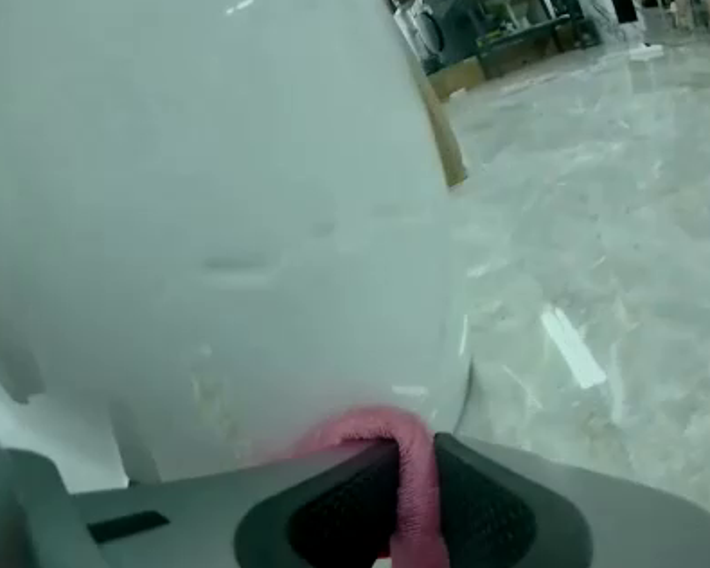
The depth at the surface at x=437, y=446 is 0.089 m.
The surface at x=631, y=153 lies at a distance from the surface at x=565, y=455 of about 0.531 m.
The range from the camera to the surface at x=471, y=423 is 0.224 m.
